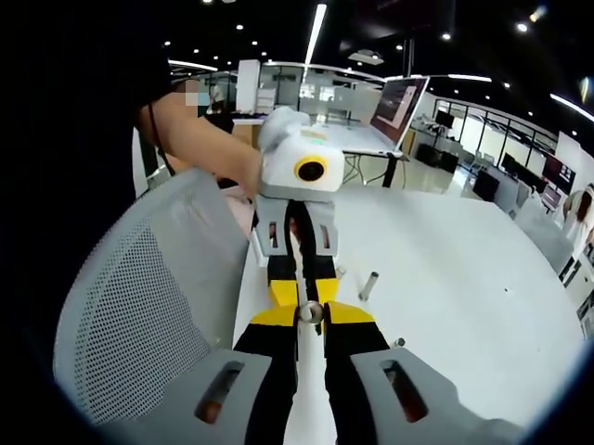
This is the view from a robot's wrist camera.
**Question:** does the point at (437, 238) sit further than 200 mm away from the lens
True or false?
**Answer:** True

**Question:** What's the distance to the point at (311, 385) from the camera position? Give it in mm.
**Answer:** Roughly 167 mm

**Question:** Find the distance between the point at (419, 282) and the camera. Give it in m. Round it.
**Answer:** Roughly 0.31 m

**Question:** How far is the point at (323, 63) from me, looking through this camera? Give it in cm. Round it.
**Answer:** Roughly 415 cm

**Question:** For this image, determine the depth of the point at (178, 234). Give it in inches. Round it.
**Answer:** Roughly 8 in

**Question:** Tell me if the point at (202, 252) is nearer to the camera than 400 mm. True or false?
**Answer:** True

